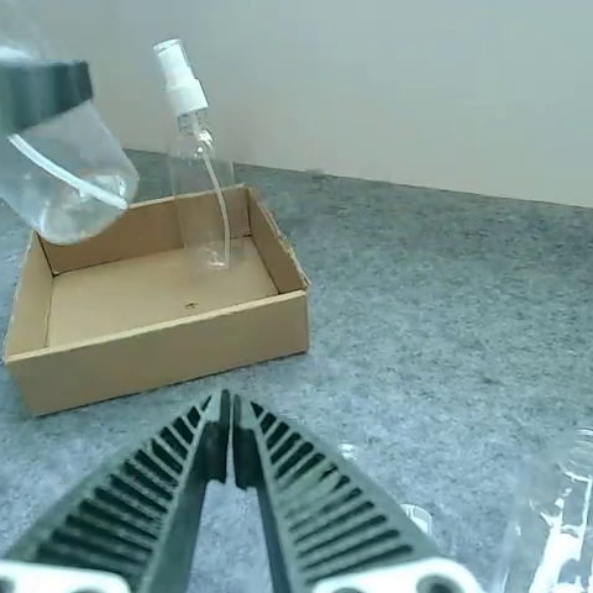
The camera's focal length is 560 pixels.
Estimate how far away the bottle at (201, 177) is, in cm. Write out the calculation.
True size: about 13.5 cm
Edge pixels: (187, 57), (213, 268)
Size in the image = sqrt((213 - 187)^2 + (268 - 57)^2) = 213 px
Depth = focal length * true size / size in the image = 560 * 13.5 / 213 = 35.5 cm
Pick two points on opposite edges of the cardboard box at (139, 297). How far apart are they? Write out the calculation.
True size: about 15.6 cm
Edge pixels: (9, 329), (296, 259)
Size in the image = sqrt((296 - 9)^2 + (329 - 259)^2) = 295 px
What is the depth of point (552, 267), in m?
0.355
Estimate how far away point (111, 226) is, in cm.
39.2
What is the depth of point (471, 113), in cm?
41.8
